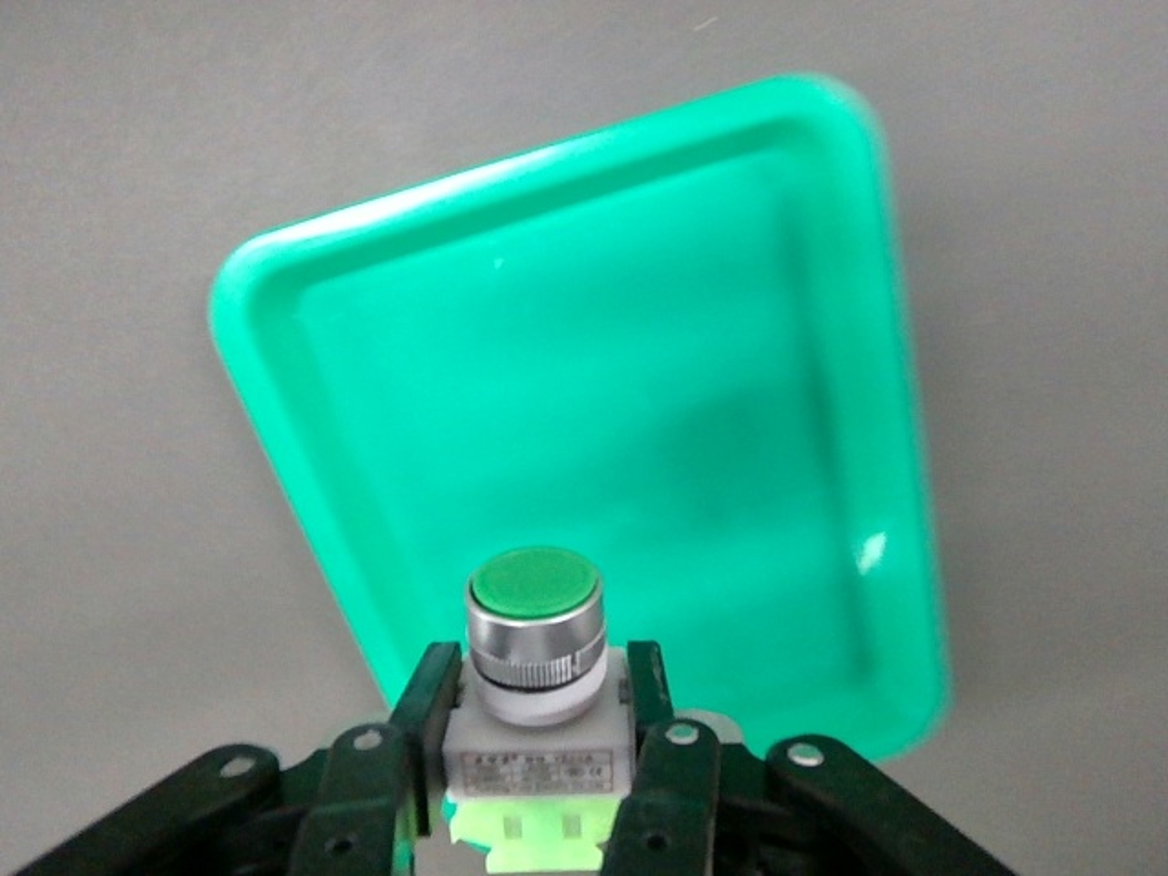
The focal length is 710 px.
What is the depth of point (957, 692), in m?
0.394
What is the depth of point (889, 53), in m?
0.280
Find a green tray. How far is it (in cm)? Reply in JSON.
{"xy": [617, 345], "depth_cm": 31.2}
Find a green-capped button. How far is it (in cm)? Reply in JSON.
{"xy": [530, 583], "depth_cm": 13.7}
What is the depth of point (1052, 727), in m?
0.408
